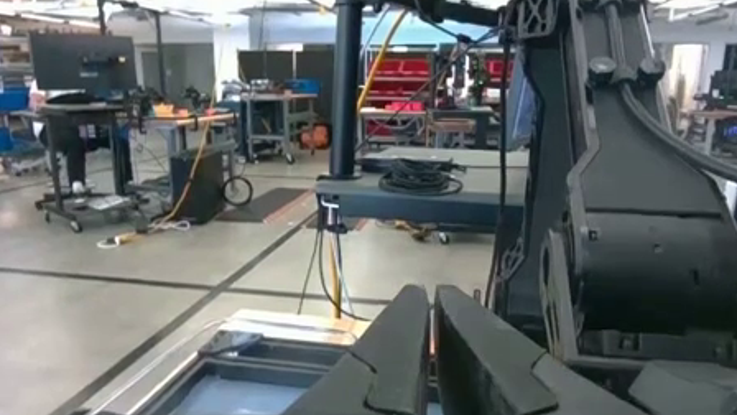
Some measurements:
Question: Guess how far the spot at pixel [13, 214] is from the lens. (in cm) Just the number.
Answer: 440.6

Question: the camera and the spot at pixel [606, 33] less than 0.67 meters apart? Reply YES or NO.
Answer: YES

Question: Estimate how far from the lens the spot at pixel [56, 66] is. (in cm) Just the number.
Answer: 367.3

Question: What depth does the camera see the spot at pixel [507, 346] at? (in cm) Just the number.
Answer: 7.5

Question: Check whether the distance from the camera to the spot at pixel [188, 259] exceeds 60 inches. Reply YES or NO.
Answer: YES

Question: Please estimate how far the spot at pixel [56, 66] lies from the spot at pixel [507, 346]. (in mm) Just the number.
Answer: 4302

